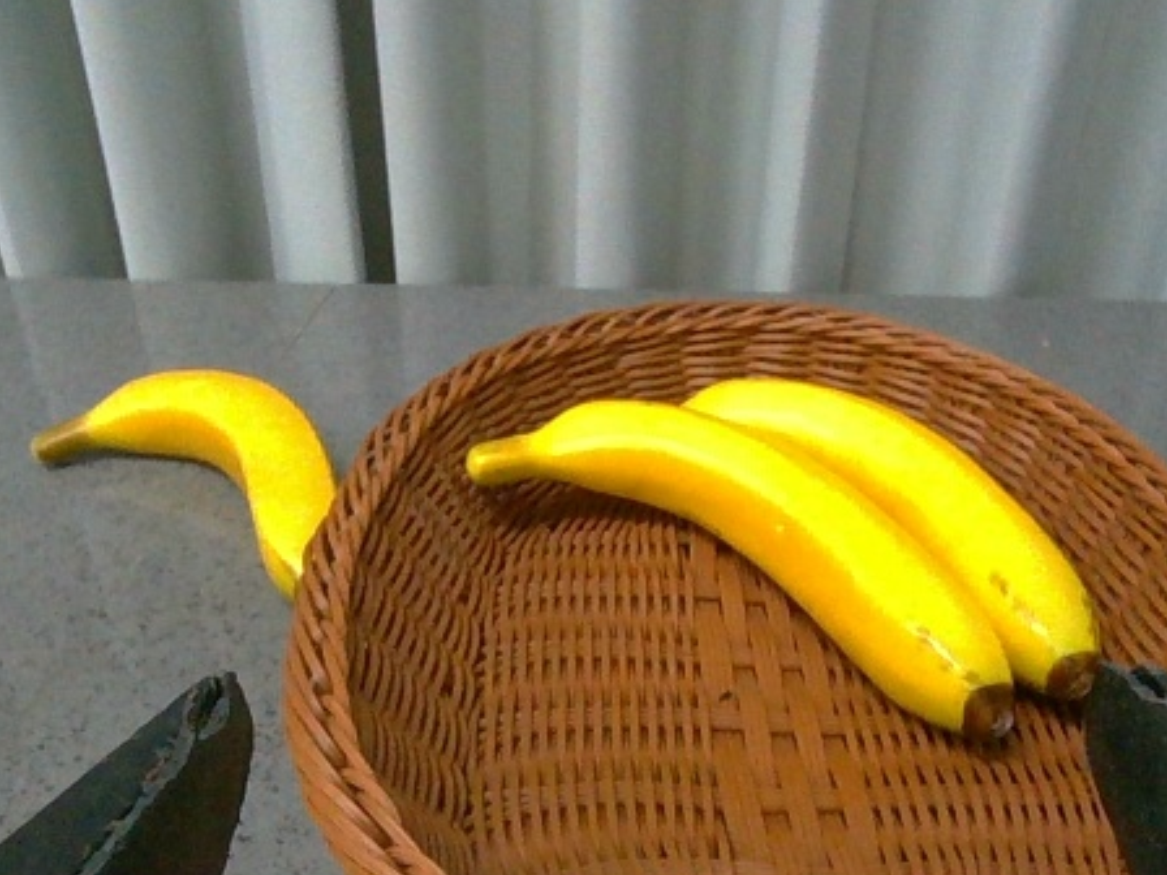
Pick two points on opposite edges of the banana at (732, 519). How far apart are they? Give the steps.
Actual span ≈ 16.8 cm
Edges: (549, 422), (1007, 664)
Apparent span = √((1007 - 549)² + (664 - 422)²) = 518 px
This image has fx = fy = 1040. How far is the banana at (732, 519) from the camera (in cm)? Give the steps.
Distance from the camera = focal length · actual span / apparent span = 1040 · 16.8 / 518 = 33.7 cm
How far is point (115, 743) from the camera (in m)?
0.311
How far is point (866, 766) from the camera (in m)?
0.288
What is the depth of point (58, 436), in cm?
45.0
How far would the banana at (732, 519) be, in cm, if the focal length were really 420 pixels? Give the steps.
Distance from the camera = focal length · actual span / apparent span = 420 · 16.8 / 518 = 13.6 cm
